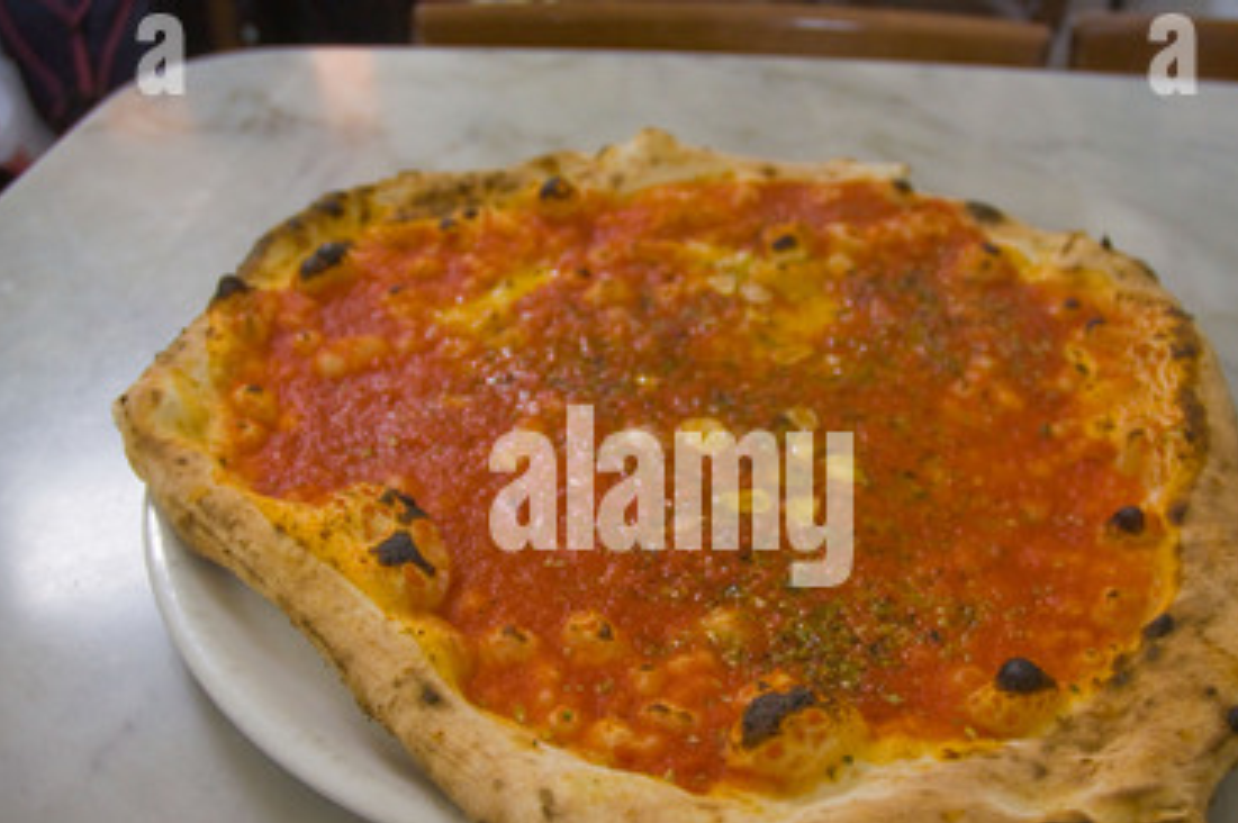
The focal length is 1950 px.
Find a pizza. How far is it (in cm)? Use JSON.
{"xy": [743, 527], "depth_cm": 57.1}
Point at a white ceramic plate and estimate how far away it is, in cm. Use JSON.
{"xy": [298, 699], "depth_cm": 52.0}
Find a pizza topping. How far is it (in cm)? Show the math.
Position in the image: (726, 372)
Edges: (227, 386), (1172, 527)
Span in pixels = √((1172 − 227)² + (527 − 386)²) = 955 px
True span ≈ 29.9 cm
Depth = focal length × true span / span in pixels = 1950 × 29.9 / 955 = 61.1 cm
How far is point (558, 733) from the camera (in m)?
0.51
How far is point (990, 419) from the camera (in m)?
0.62
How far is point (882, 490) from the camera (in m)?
0.59
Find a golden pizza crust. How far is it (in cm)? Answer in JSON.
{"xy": [855, 821], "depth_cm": 47.2}
